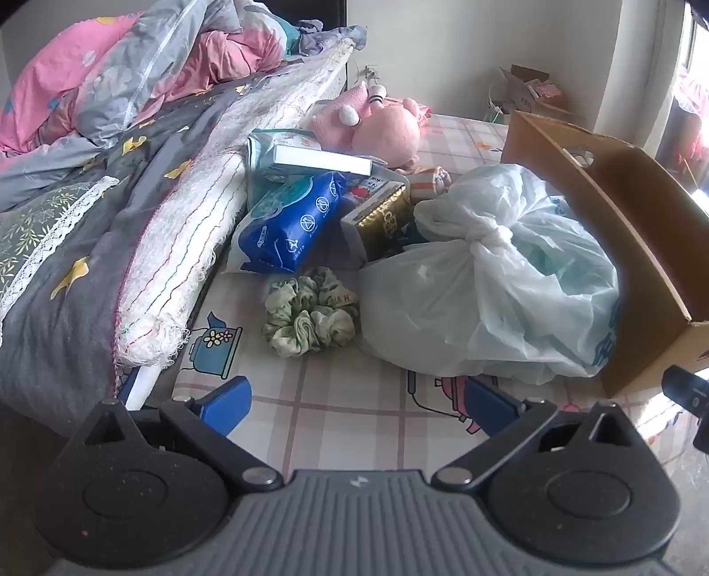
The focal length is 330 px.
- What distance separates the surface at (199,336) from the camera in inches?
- roughly 10.6 in
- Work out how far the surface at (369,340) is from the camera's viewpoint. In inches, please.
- roughly 10.1 in
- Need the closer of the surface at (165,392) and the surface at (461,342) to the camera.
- the surface at (461,342)
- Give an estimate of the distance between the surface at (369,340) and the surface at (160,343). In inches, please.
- roughly 6.2 in
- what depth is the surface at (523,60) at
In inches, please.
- roughly 54.3 in
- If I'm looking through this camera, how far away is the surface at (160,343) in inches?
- roughly 7.8 in
